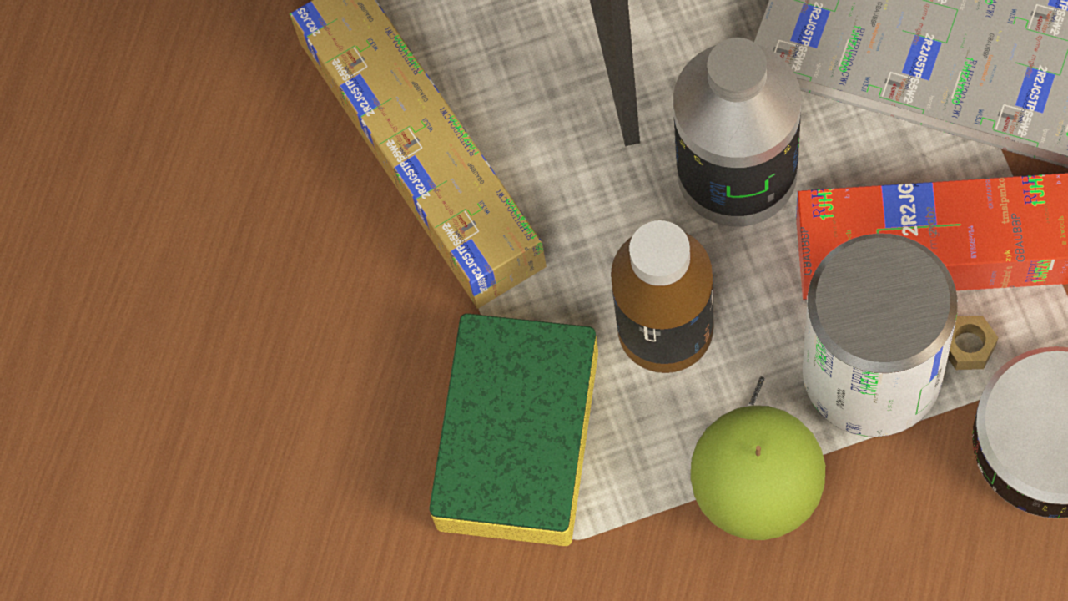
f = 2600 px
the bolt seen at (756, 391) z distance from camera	1.38 meters
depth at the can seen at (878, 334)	1.28 meters
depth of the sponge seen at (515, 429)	1.35 meters
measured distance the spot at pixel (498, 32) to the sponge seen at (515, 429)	0.25 meters
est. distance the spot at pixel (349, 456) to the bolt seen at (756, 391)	0.22 meters
